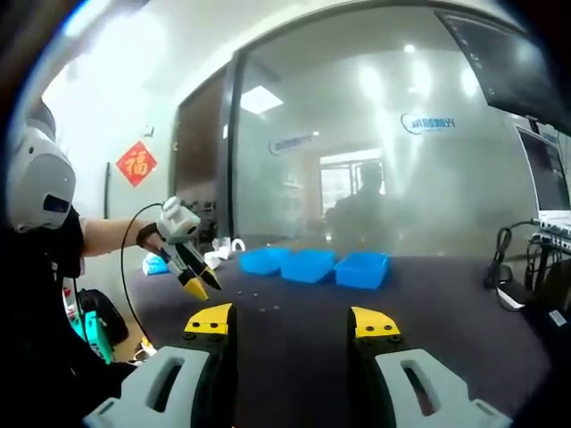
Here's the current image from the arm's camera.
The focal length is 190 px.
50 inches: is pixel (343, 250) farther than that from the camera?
no

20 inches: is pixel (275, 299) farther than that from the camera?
no

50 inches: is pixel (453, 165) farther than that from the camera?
no

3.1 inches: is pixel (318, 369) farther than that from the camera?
yes

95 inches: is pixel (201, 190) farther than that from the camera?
no

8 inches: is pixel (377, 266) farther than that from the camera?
yes

